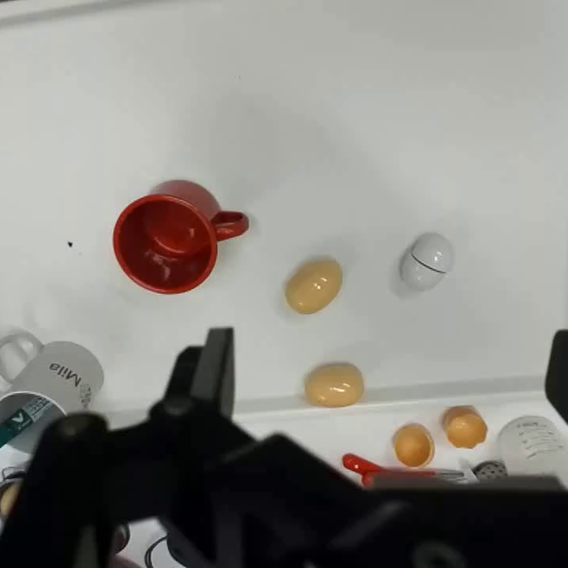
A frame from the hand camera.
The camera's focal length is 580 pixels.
Question: If the brown egg at (333, 385) slid into the cup, which way would the cup get knocked from the camera's view, right or left?
Answer: Left

Question: Which should a helper touch first if told to work through the objects from left to right in this photo, the brown egg at (333, 385) or the cup?
Answer: The cup

